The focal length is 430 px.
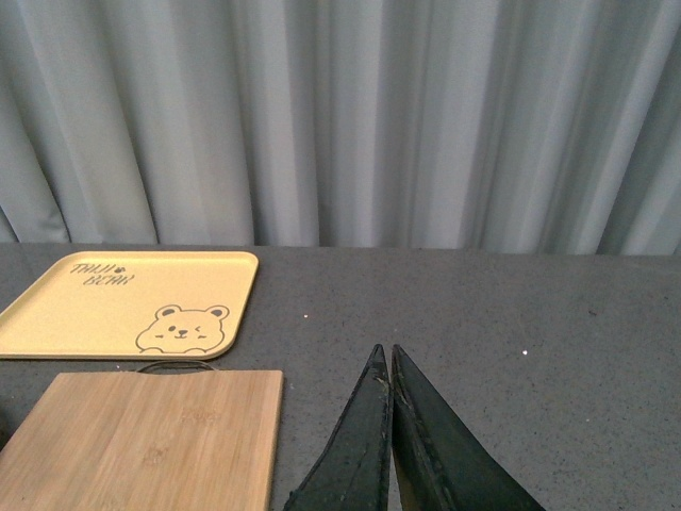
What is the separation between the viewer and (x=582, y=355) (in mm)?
490

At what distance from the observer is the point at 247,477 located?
34.6cm

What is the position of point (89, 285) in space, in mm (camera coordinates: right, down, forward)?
(-363, 37, 608)

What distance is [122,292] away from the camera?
0.595 metres

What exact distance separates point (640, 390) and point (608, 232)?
34.7 centimetres

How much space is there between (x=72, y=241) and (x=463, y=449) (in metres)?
0.826

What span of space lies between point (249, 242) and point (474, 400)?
0.449 meters

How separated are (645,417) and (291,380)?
1.174 ft

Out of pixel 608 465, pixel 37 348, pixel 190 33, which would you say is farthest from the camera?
pixel 190 33

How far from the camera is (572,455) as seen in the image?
0.380 metres

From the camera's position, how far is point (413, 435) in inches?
2.84

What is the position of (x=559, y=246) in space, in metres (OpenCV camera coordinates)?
(0.375, -0.024, 0.725)

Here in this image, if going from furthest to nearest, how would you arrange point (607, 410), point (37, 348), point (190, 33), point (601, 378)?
point (190, 33)
point (37, 348)
point (601, 378)
point (607, 410)

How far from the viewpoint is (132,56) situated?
1.879ft

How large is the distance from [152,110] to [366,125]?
30.8 cm

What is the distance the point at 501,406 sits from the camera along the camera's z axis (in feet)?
1.400

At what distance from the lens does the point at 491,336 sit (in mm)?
516

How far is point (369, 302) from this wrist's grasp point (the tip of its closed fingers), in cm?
47.7

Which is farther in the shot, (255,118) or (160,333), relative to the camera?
(255,118)

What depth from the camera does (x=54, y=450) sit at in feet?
1.210

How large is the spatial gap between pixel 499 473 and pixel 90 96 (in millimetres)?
673

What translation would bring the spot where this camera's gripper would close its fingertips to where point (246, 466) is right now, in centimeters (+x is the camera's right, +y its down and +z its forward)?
(-8.7, 15.0, 25.2)

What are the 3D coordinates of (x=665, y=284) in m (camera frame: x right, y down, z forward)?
(0.474, 0.035, 0.613)

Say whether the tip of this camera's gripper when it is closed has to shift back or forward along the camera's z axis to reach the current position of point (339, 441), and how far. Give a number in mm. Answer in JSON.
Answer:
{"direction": "back", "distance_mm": 32}

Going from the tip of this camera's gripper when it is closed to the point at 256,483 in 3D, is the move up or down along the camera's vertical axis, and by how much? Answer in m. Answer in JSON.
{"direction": "down", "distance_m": 0.158}

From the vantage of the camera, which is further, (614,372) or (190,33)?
(190,33)

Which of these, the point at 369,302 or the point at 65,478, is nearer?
the point at 65,478
